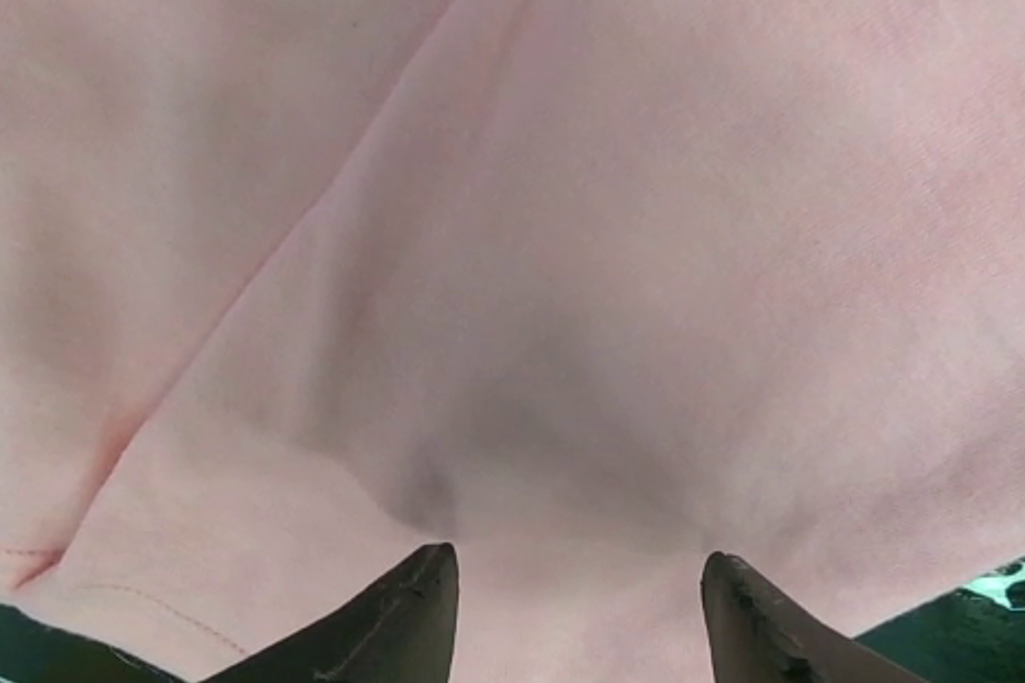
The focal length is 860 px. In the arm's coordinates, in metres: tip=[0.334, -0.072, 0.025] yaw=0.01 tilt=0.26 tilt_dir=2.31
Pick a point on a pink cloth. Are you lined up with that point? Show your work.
Pink cloth: at (848, 255)
Spot straight below the gripper: (596, 510)
Error right in the picture: about 0.036 m
Error up in the picture: about 0.056 m
Picture right, in the arm's axes = (cos(yaw), sin(yaw)) = (cos(0.01), sin(0.01)) = (1.000, 0.010)
Picture up, in the arm's axes = (-sin(yaw), cos(yaw)) = (-0.010, 1.000)
Move = error right * picture right + error up * picture up = 0.036 * (1.000, 0.010) + 0.056 * (-0.010, 1.000) = (0.035, 0.056) m
Goal = tip + move = (0.334, -0.072) + (0.035, 0.056) = (0.369, -0.016) m
Distance to move = sqrt(0.035^2 + 0.056^2) = 0.066 m
Lined up (within 0.02 m)? 0.066 >= 0.02, so no
